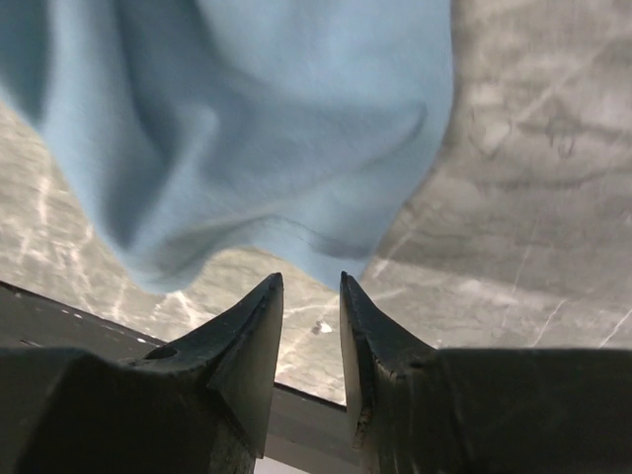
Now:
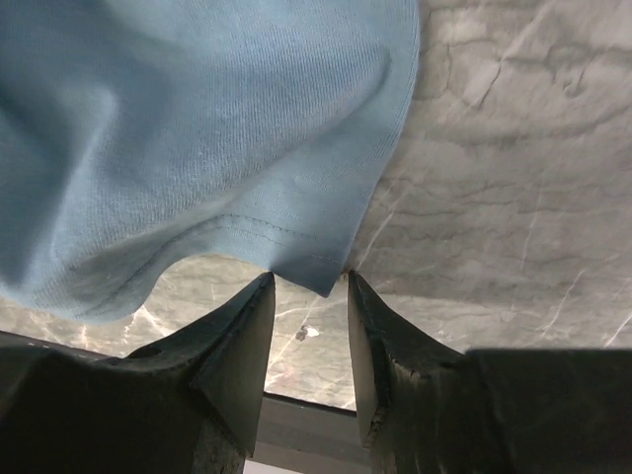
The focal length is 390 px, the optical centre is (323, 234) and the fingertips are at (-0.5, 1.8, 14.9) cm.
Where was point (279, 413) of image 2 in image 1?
[283, 403]
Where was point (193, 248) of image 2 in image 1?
[239, 240]
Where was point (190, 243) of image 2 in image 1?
[238, 236]
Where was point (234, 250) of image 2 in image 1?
[271, 247]
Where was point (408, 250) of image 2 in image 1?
[420, 264]
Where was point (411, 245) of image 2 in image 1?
[423, 260]
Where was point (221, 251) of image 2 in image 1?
[260, 246]
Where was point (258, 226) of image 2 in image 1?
[296, 228]
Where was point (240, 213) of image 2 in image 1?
[283, 216]
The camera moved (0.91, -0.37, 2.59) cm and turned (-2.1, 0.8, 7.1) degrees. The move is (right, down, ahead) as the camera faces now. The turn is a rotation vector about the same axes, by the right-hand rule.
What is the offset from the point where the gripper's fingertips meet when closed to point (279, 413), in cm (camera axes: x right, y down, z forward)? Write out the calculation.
In image 1: (283, 403)
Lens distortion: small
With the camera's turn undone = (283, 403) rotated by (2.1, -0.8, -7.1) degrees = (298, 390)
Shift in y = 390 - 413 = -23 px
Pixels from centre = 390 - 234 = 156 px
Depth = (focal length · move down - pixels from centre · move ahead) / shift = (390 · (-0.37) - 156 · 2.59) / (-23) = (-144.3 - 404.04) / (-23) = -548.34 / (-23) = 23.8 cm
Right of the camera = (x - centre x) · depth / focal length = (279 - 323) · 23.8 / 390 = -2.7 cm
Down from the camera = (y - centre y) · depth / focal length = (413 - 234) · 23.8 / 390 = 10.9 cm
From the fingertips = (right, down, depth) - fingertips = (-2.7, 10.9, 23.8) - (-0.5, 1.8, 14.9) = (-2.2, 9.1, 8.9) cm
If I closed now, would that point be between the fingertips? no
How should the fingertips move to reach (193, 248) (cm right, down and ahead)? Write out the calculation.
In image 1: (239, 240)
Lens distortion: small
With the camera's turn undone = (239, 240) rotated by (2.1, -0.8, -7.1) degrees = (234, 236)
Shift in x = 234 - 193 = 41 px
Pixels from centre = 234 - 323 = -89 px
Depth = (focal length · move right - pixels from centre · move ahead) / shift = (390 · 0.91 - (-89) · 2.59) / 41 = (354.9 - (-230.51)) / 41 = 585.41 / 41 = 14.3 cm
Right of the camera = (x - centre x) · depth / focal length = (193 - 323) · 14.3 / 390 = -4.8 cm
Down from the camera = (y - centre y) · depth / focal length = (248 - 234) · 14.3 / 390 = 0.5 cm
From the fingertips = (right, down, depth) - fingertips = (-4.8, 0.5, 14.3) - (-0.5, 1.8, 14.9) = (-4.3, -1.3, -0.6) cm
If I closed now, would that point be between the fingertips? maybe
